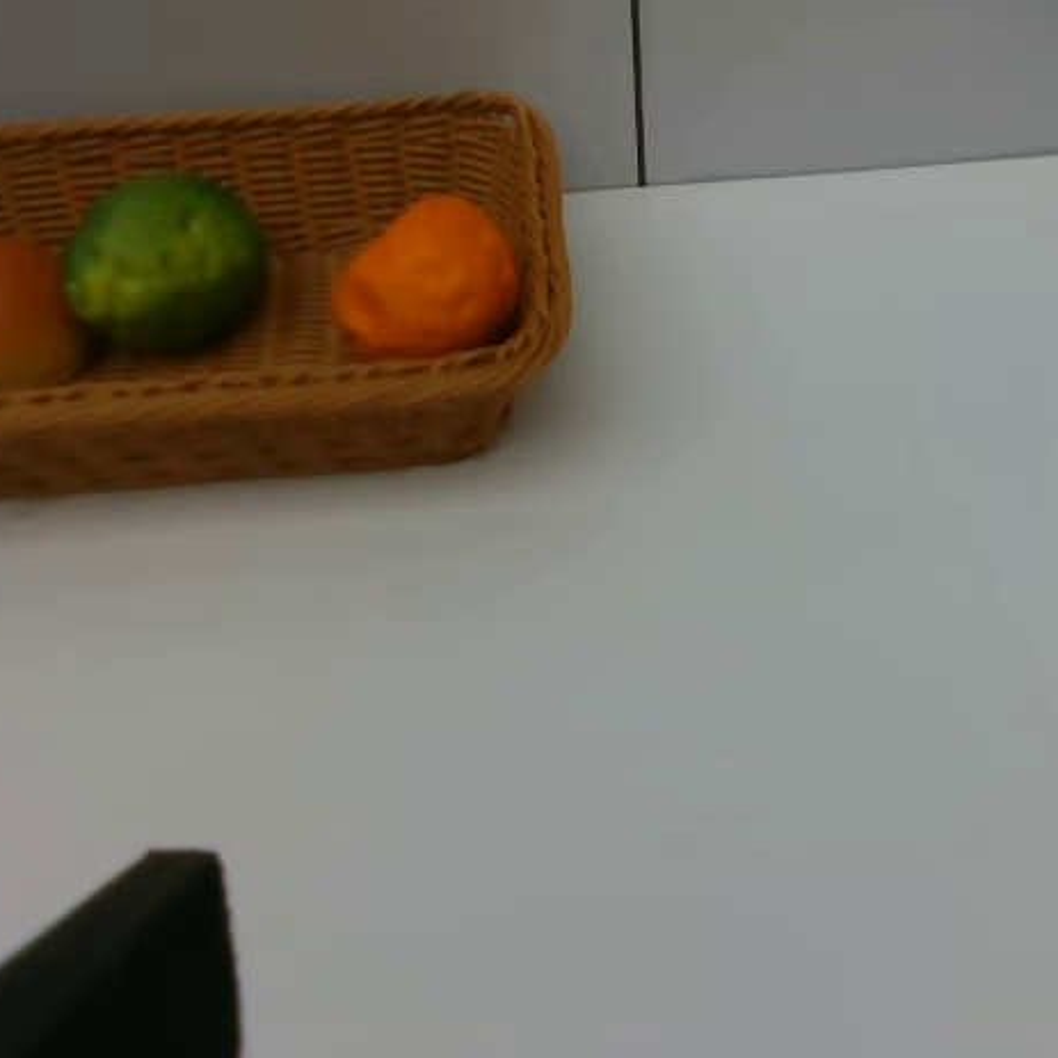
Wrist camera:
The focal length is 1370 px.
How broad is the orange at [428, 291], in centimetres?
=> 7.2 cm.
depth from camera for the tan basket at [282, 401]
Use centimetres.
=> 48.6 cm.
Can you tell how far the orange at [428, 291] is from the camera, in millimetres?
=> 514 mm.
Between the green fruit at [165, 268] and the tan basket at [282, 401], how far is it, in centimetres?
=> 10.9 cm.
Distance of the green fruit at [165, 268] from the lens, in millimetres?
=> 552 mm.
